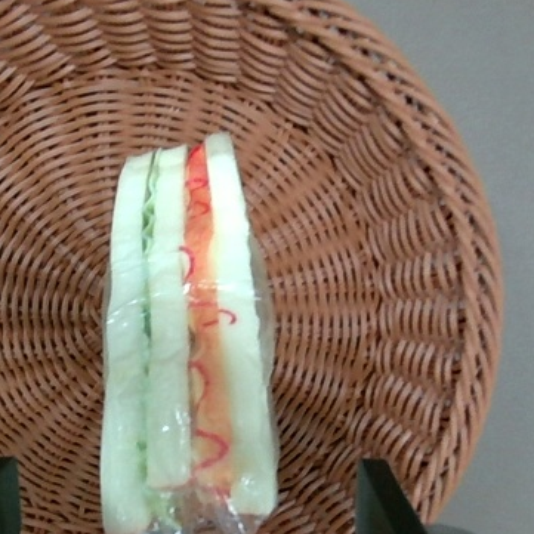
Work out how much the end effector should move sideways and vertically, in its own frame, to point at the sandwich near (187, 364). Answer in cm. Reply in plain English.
Go 0.2 cm left and 2.6 cm up.
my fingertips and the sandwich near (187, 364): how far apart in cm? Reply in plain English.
The gap is 3.0 cm.
